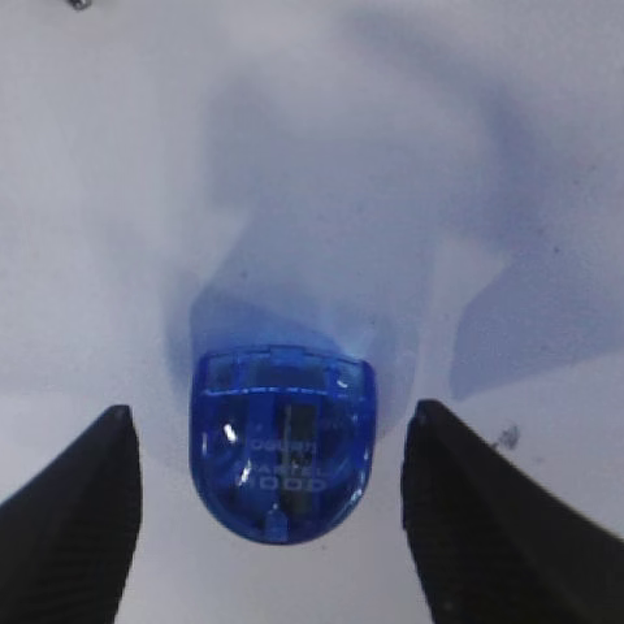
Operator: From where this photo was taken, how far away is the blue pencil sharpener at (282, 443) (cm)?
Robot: 12.4 cm
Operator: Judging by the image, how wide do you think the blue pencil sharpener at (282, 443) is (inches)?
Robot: 1.4 in
